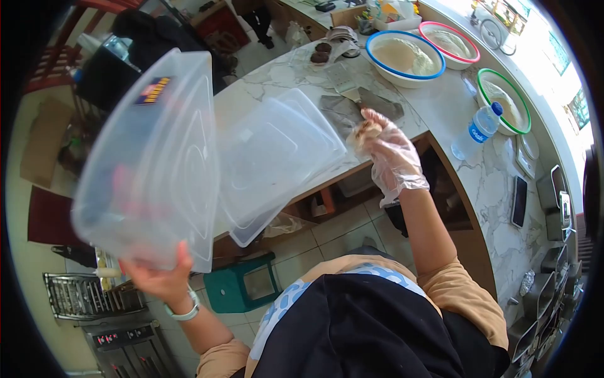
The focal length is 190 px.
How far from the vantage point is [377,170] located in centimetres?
29.4

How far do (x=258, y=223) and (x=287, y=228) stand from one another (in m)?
0.51

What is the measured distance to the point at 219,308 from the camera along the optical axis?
2.989 ft

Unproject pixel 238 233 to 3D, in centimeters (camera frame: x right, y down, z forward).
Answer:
(-16.3, 10.5, 47.7)

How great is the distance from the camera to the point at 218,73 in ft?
4.61

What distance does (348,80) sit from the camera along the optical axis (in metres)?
0.55

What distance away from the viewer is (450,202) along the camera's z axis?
643mm

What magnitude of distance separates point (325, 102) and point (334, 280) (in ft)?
1.70

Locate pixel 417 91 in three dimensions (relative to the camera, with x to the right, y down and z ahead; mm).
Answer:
(379, -334, 490)

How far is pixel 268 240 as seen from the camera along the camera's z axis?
1.38 meters

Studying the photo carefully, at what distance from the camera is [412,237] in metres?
0.30

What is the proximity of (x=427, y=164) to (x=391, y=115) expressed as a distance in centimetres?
32.2

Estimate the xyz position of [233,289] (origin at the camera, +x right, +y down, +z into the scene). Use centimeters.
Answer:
(-36.3, 51.4, 89.7)

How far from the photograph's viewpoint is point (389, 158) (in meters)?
0.26

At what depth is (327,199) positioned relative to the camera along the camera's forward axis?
1.04 meters
